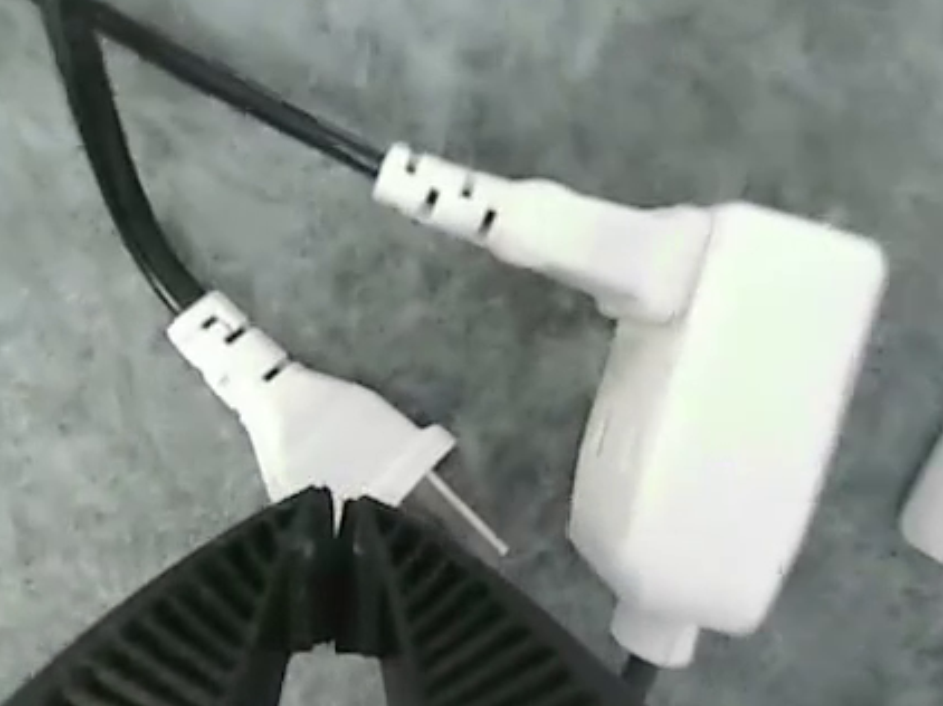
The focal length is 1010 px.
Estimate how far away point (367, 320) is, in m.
0.143
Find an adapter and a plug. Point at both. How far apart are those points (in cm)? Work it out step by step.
Adapter: pixel (725, 418), depth ≈ 11.6 cm
Plug: pixel (327, 432), depth ≈ 13.9 cm
Offset across the image ≈ 4.7 cm
Depth offset = 13.9 - 11.6 = 2.3 cm
Total distance = sqrt(offset across the image^2 + depth offset^2) = sqrt(4.7^2 + 2.3^2) = 5.2 cm
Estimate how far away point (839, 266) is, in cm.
11.4
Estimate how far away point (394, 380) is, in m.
0.144
